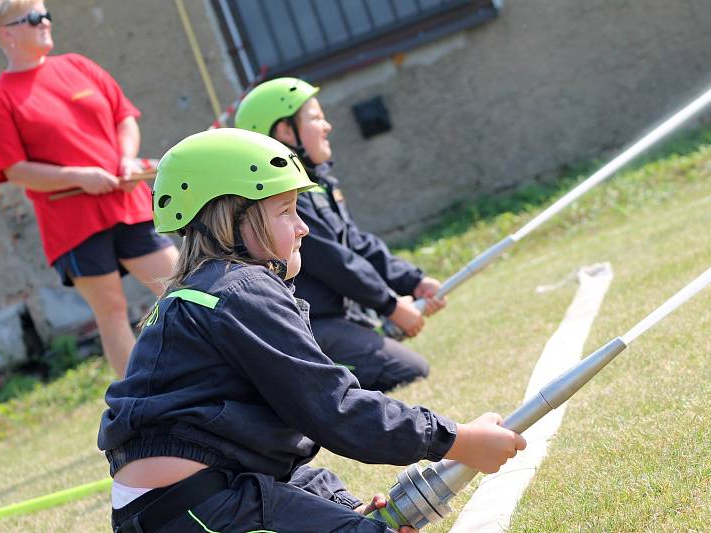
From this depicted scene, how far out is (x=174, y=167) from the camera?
5671mm

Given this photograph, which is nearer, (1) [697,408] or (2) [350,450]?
(2) [350,450]

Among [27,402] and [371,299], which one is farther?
[27,402]

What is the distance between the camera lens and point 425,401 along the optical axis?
9.41 m

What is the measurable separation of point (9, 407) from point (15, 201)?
7.98ft

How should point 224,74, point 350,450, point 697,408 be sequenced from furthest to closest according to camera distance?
point 224,74, point 697,408, point 350,450

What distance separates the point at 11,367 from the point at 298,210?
8.35m

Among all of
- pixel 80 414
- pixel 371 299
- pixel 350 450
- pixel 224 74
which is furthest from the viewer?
pixel 224 74

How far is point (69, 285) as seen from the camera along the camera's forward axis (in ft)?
37.1

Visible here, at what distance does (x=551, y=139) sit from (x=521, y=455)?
12.5 m

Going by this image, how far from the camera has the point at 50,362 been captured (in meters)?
17.7

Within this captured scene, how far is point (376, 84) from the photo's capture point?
62.5ft

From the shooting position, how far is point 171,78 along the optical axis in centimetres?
1865

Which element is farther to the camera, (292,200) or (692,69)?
(692,69)

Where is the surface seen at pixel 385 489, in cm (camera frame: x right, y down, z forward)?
(10, 76, 728)

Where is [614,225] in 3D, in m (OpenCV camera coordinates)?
(2.05, -0.32, 16.89)

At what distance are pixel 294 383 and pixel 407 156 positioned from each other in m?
14.3

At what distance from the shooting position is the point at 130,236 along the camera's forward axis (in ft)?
36.3

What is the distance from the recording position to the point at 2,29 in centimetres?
1094

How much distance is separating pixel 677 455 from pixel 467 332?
20.3 feet

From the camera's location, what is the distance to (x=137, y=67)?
18.5 metres

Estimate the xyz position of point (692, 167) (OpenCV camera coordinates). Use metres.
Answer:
(2.83, -0.83, 17.93)

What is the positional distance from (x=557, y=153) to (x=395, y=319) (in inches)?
368
